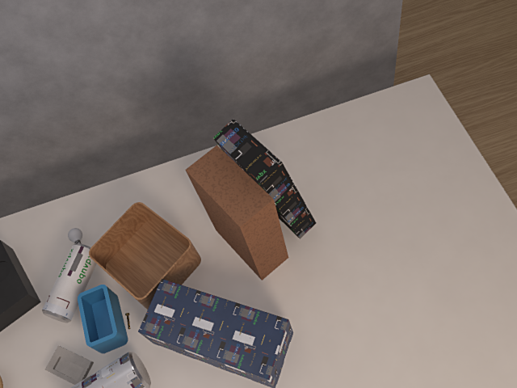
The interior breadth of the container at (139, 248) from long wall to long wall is 12.6 centimetres.
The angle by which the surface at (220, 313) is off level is 0 degrees.
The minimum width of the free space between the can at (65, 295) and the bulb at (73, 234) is 0.7 centimetres.
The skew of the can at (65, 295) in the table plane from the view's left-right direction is 74 degrees.
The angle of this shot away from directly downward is 31 degrees.
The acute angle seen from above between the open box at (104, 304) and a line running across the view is 69 degrees.
